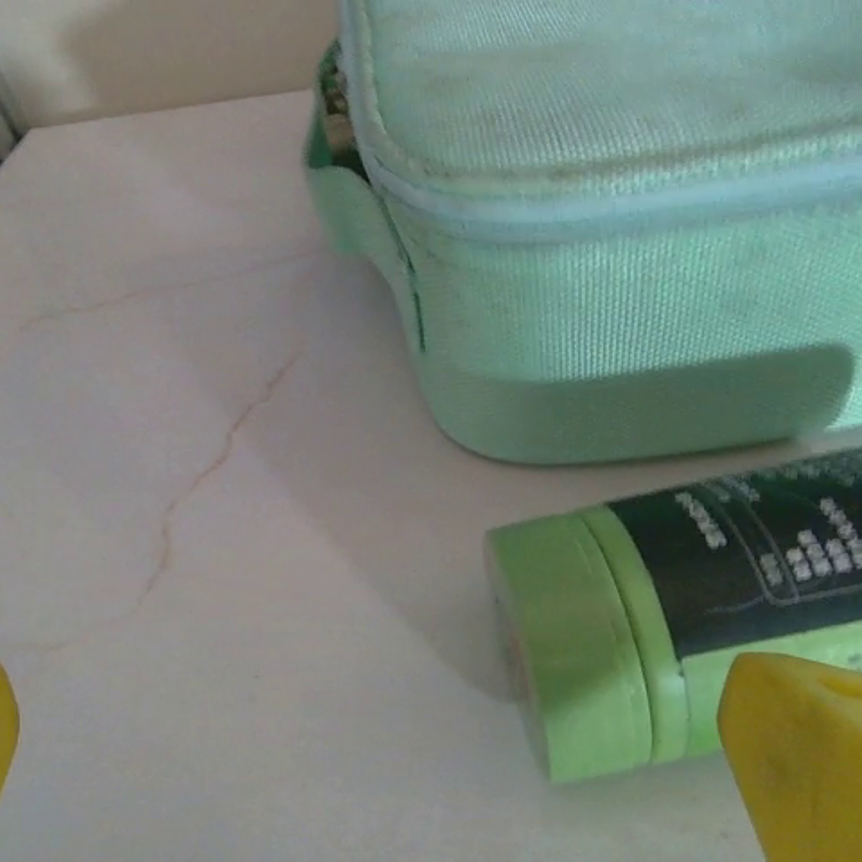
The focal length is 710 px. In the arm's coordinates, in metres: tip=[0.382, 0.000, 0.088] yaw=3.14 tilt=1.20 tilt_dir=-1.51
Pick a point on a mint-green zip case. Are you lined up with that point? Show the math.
Mint-green zip case: at (622, 216)
Spot straight below the gripper: (420, 827)
Offset right in the picture ≈ 0.051 m
Offset up in the picture ≈ 0.079 m
Picture right, in the arm's axes = (cos(yaw), sin(yaw)) = (cos(3.14), sin(3.14)) = (-1.000, 0.002)
Picture up, in the arm's axes = (-sin(yaw), cos(yaw)) = (-0.002, -1.000)
Move = offset right × picture right + offset up × picture up = 0.051 × (-1.000, 0.002) + 0.079 × (-0.002, -1.000) = (-0.051, -0.079) m
Target = tip + move = (0.382, 0.000) + (-0.051, -0.079) = (0.331, -0.079) m
Distance to move = √((-0.051)² + (-0.079)²) = 0.094 m
Lined up (within 0.02 m)? 0.094 ≥ 0.02, so no
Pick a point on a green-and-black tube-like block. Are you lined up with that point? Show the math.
Green-and-black tube-like block: at (712, 613)
Spot straight below the gripper: (420, 827)
Offset right in the picture ≈ 0.053 m
Offset up in the picture ≈ 0.017 m
Picture right, in the arm's axes = (cos(yaw), sin(yaw)) = (cos(3.14), sin(3.14)) = (-1.000, 0.002)
Picture up, in the arm's axes = (-sin(yaw), cos(yaw)) = (-0.002, -1.000)
Move = offset right × picture right + offset up × picture up = 0.053 × (-1.000, 0.002) + 0.017 × (-0.002, -1.000) = (-0.053, -0.017) m
Target = tip + move = (0.382, 0.000) + (-0.053, -0.017) = (0.329, -0.017) m
Distance to move = √((-0.053)² + (-0.017)²) = 0.056 m
Lined up (within 0.02 m)? 0.056 ≥ 0.02, so no
